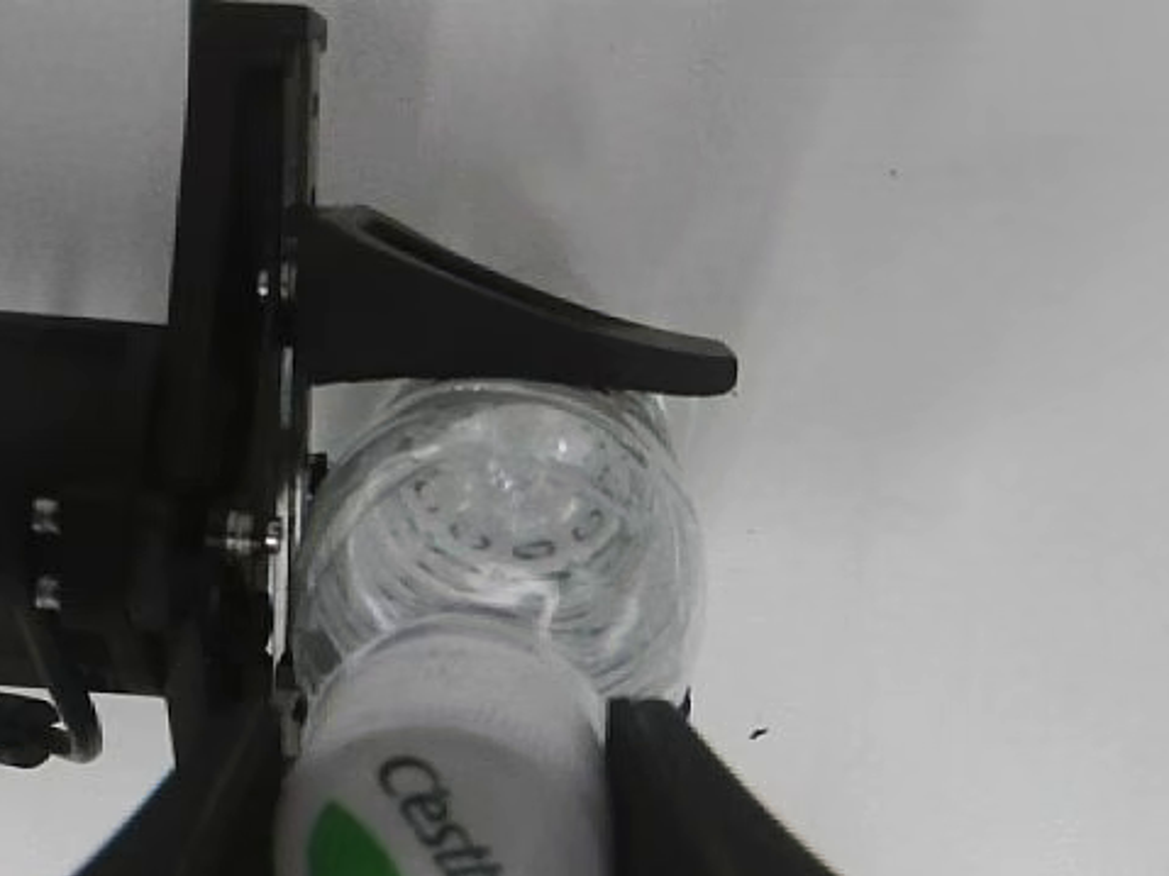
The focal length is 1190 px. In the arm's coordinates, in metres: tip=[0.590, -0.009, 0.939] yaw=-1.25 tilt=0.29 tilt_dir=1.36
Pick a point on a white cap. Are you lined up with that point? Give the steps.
White cap: at (445, 811)
Going straight down, the gripper lands at: (448, 791)
Error right in the image ≈ 0.003 m
Error up in the image ≈ 0.006 m
Image right, in the arm's axes = (cos(yaw), sin(yaw)) = (cos(-1.25), sin(-1.25)) = (0.315, -0.949)
Image up, in the arm's axes = (-sin(yaw), cos(yaw)) = (0.949, 0.315)
Move = error right × image right + error up × image up = 0.003 × (0.315, -0.949) + 0.006 × (0.949, 0.315) = (0.007, -0.001) m
Target = tip + move = (0.590, -0.009) + (0.007, -0.001) = (0.597, -0.010) m
Distance to move = √(0.007² + (-0.001)²) = 0.007 m
Lined up (within 0.02 m)? 0.007 < 0.02, so yes
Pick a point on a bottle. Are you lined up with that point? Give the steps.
Bottle: at (499, 579)
Going straight down, the gripper lands at: (448, 791)
Error right in the image ≈ -0.004 m
Error up in the image ≈ 0.008 m
Image right, in the arm's axes = (cos(yaw), sin(yaw)) = (cos(-1.25), sin(-1.25)) = (0.315, -0.949)
Image up, in the arm's axes = (-sin(yaw), cos(yaw)) = (0.949, 0.315)
Move = error right × image right + error up × image up = -0.004 × (0.315, -0.949) + 0.008 × (0.949, 0.315) = (0.006, 0.006) m
Target = tip + move = (0.590, -0.009) + (0.006, 0.006) = (0.596, -0.003) m
Distance to move = √(0.006² + 0.006²) = 0.008 m
Lined up (within 0.02 m)? 0.008 < 0.02, so yes
